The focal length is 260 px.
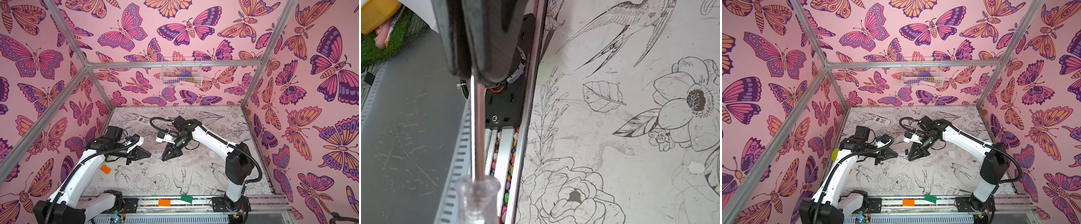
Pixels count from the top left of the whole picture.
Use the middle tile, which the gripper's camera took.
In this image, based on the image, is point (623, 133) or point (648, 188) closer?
point (648, 188)

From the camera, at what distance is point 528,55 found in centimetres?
43.4

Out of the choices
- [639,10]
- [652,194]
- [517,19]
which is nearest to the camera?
[517,19]

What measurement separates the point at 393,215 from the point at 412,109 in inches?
8.09

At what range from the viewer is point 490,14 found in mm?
77

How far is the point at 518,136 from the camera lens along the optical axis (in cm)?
38.9

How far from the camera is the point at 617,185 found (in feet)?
1.01

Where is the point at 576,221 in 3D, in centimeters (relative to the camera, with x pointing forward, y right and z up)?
(30.8, 3.5, -11.3)

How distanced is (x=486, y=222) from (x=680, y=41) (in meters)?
0.33

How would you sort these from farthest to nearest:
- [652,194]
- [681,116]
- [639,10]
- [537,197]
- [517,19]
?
[639,10]
[537,197]
[681,116]
[652,194]
[517,19]

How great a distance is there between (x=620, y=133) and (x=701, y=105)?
77mm

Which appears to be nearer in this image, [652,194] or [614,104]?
[652,194]

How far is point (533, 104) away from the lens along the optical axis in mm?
398

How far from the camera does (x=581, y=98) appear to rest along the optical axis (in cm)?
37.1

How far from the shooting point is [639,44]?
0.37 meters

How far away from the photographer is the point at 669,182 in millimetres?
292

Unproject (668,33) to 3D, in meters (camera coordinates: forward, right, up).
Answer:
(0.360, 0.143, 0.087)

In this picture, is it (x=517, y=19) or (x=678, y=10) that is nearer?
(x=517, y=19)

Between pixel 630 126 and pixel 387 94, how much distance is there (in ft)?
1.78

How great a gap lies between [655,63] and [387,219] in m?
0.47

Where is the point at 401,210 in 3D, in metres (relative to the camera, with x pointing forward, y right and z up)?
(0.415, -0.240, -0.161)

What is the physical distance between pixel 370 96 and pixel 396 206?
348 mm

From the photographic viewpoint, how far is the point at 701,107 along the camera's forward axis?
31.1cm
